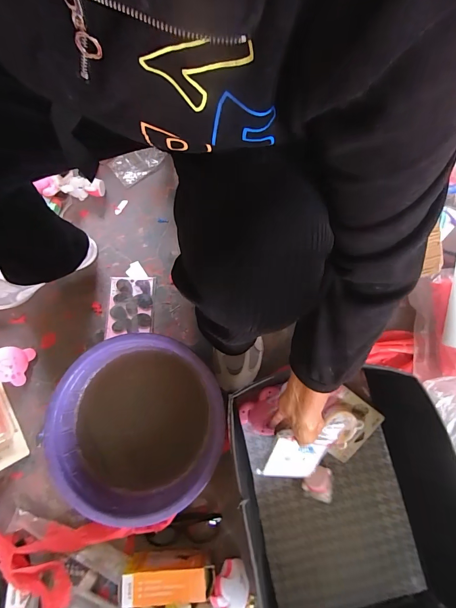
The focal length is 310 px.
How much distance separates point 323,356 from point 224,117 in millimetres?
249

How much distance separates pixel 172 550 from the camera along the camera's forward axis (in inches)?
22.59

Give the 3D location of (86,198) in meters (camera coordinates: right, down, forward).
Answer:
(-0.329, -0.248, 0.716)

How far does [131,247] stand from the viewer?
2.280ft

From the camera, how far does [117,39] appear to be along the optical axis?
0.165 meters

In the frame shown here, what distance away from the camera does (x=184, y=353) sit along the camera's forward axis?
21.98 inches

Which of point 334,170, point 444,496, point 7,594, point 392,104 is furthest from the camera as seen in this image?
point 7,594

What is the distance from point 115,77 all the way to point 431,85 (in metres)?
0.181

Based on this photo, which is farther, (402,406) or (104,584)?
(104,584)

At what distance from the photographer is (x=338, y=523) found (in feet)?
1.965

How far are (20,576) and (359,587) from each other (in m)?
0.575

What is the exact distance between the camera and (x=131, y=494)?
545 millimetres

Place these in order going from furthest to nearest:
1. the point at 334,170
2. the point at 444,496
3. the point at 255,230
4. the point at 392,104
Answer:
1. the point at 444,496
2. the point at 255,230
3. the point at 334,170
4. the point at 392,104

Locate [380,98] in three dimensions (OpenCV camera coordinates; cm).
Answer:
(7.0, -9.5, 13.5)

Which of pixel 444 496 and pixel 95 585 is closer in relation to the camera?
pixel 444 496

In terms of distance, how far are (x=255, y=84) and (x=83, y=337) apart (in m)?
0.615

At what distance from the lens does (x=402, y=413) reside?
0.523 m

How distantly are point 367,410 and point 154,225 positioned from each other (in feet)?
1.924

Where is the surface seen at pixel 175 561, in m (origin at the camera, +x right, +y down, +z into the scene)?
(-0.090, 0.439, 0.562)

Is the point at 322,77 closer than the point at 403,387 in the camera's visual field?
Yes

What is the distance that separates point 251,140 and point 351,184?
0.075 m

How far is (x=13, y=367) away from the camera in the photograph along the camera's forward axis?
61.7 cm

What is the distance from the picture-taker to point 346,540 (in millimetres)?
592
